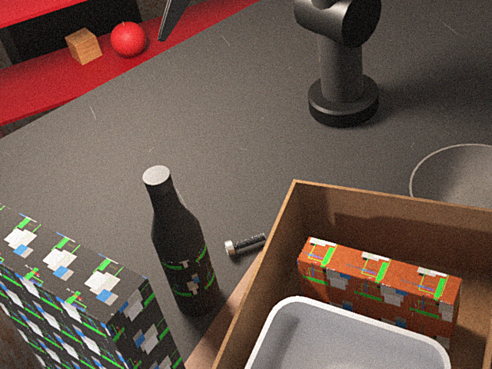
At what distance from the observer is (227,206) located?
3.306ft

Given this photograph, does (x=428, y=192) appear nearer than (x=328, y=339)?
No

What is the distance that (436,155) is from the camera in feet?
3.154

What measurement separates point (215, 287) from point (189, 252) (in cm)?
9.7

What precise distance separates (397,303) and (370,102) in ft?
1.331

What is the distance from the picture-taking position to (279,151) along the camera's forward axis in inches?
42.30

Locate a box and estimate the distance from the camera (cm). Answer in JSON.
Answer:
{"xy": [381, 289], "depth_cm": 76.2}

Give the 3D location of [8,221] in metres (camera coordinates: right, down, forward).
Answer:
(-0.223, 0.035, 0.633)

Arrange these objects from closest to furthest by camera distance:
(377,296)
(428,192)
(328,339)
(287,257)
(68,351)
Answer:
(68,351) < (328,339) < (377,296) < (287,257) < (428,192)

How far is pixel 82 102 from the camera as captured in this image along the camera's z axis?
1253 mm

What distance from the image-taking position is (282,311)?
718 mm

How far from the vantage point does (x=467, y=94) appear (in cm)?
110.1

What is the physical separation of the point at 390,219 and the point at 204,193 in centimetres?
31.5

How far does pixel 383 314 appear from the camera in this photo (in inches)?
31.35

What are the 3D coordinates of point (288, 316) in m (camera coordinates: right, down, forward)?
(0.046, 0.143, 0.732)

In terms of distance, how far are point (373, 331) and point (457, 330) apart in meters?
0.167

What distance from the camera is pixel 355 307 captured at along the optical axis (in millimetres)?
813
